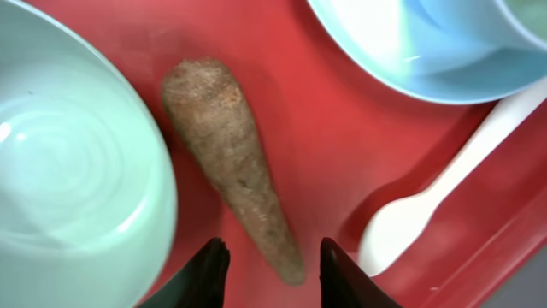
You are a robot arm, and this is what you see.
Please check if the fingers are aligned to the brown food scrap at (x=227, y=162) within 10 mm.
no

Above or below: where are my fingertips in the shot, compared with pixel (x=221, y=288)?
The fingertips appear above pixel (x=221, y=288) in the shot.

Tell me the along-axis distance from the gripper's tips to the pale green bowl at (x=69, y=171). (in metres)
0.041 m ahead.

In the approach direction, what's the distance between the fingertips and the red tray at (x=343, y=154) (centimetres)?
The red tray at (x=343, y=154) is 6.7 cm ahead.

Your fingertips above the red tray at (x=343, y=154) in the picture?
No.

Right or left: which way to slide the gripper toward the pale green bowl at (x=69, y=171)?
That's left.

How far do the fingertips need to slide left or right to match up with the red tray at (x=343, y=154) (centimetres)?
For the red tray at (x=343, y=154): 3.9 cm right.

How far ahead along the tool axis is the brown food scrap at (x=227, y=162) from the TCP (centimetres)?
Something like 3.0 cm.

